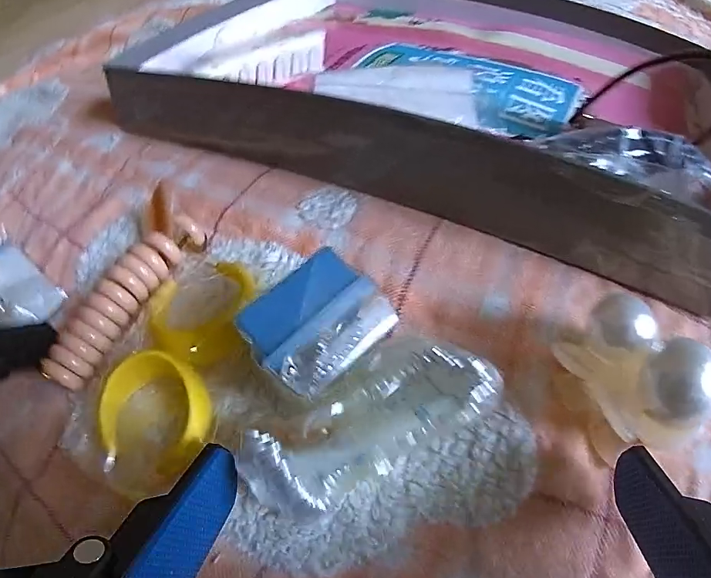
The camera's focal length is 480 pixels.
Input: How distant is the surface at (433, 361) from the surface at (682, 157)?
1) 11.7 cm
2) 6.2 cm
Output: 1
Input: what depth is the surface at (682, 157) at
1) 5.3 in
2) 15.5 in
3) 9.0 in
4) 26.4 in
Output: 1
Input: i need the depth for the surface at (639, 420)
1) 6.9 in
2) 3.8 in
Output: 2
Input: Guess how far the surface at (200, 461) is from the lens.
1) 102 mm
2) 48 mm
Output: 1
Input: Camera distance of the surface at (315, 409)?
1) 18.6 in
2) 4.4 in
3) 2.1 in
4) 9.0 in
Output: 2
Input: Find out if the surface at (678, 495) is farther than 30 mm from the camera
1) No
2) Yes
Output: 2
